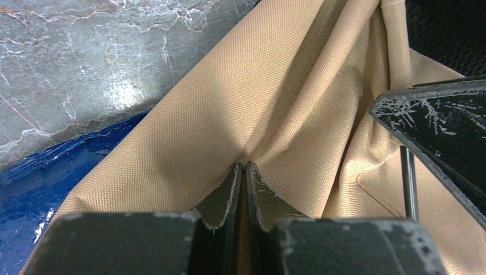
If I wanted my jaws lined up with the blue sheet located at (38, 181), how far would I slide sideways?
9.3 centimetres left
